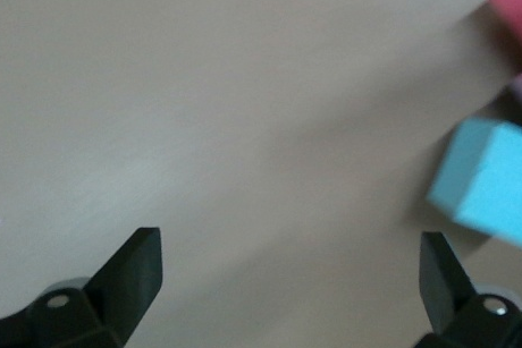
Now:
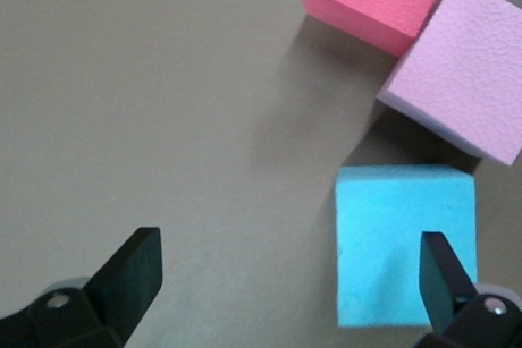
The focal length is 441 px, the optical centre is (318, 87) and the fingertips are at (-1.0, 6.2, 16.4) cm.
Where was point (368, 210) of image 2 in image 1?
[509, 152]
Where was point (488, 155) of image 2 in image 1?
out of view
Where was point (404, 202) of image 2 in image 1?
out of view
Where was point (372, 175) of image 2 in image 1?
[519, 132]
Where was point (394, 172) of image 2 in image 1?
out of view
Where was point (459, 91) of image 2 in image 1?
out of view
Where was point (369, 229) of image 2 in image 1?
[507, 164]
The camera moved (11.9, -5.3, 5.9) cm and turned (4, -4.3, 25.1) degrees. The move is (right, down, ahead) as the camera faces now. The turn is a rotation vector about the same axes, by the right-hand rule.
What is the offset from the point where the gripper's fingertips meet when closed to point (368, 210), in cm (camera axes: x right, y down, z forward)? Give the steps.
In image 1: (509, 152)
Lens distortion: small
Corrected for the turn = (509, 152) rotated by (-4, 4.3, -25.1) degrees = (567, 87)
Shift in x = 567 - 368 = 199 px
Pixels from centre = 567 - 318 = 249 px
Depth = (focal length × move right - pixels from centre × move ahead) / shift = (441 × 11.9 - 249 × 5.9) / 199 = (5247.9 - 1469.1) / 199 = 3778.8 / 199 = 19.0 cm
Right of the camera = (x - centre x) × depth / focal length = (368 - 318) × 19.0 / 441 = 2.2 cm
Down from the camera = (y - centre y) × depth / focal length = (210 - 87) × 19.0 / 441 = 5.3 cm
From the fingertips = (right, down, depth) - fingertips = (2.2, 5.3, 19.0) - (-1.0, 6.2, 16.4) = (3.2, -0.9, 2.6) cm
Between the fingers? no
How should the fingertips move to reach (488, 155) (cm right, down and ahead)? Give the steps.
In image 1: out of view, so can't triangulate
Estimated depth ≈ 18.8 cm
Right of the camera = (x - centre x) × depth / focal length = (488 - 318) × 18.8 / 441 = 7.2 cm
Down from the camera = (y - centre y) × depth / focal length = (155 - 87) × 18.8 / 441 = 2.9 cm
From the fingertips = (right, down, depth) - fingertips = (7.2, 2.9, 18.8) - (-1.0, 6.2, 16.4) = (8.2, -3.3, 2.4) cm
Between the fingers? no
